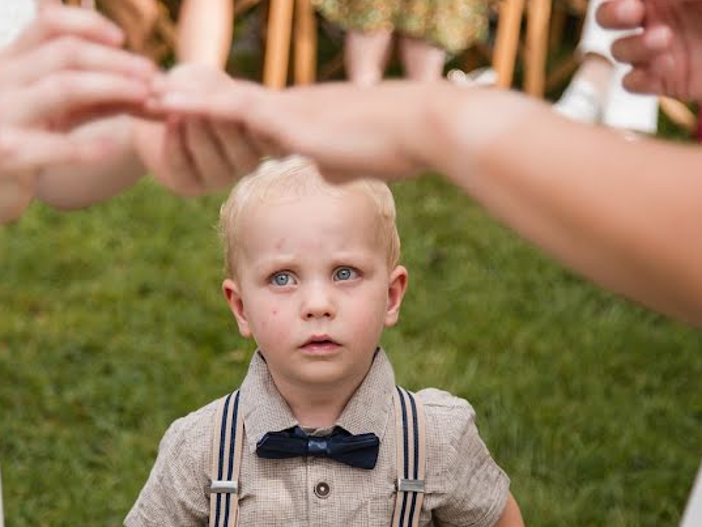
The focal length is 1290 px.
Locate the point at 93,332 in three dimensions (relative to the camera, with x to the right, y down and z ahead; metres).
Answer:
(-0.86, 0.23, 4.25)

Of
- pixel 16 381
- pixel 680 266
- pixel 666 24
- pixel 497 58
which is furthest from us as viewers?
pixel 497 58

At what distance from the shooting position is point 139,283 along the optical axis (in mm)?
4600

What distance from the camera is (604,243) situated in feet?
3.72

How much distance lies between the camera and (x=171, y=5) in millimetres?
6587

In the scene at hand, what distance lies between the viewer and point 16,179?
4.26ft

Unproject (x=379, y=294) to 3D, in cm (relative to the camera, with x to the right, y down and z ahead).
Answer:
(4, 5, 198)

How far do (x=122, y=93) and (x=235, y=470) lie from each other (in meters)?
0.85

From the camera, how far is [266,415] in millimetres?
2003

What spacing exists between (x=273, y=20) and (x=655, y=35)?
14.9 ft

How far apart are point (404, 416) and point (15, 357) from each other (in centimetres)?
235

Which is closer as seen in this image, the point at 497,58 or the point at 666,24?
the point at 666,24

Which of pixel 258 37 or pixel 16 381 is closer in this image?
pixel 16 381

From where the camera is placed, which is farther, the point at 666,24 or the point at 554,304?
the point at 554,304

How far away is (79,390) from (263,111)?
2.72 metres

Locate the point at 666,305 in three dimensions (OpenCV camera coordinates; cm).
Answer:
(28, 4, 117)

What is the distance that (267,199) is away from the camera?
1974 millimetres

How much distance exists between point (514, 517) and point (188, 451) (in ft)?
1.89

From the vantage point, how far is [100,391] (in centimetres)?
389

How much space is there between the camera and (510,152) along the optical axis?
1.18 metres

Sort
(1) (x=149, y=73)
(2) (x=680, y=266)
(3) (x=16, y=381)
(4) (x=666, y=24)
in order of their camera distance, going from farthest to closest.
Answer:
(3) (x=16, y=381) → (4) (x=666, y=24) → (1) (x=149, y=73) → (2) (x=680, y=266)

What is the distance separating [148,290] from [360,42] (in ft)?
7.09

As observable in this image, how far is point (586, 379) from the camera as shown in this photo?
4.14 meters
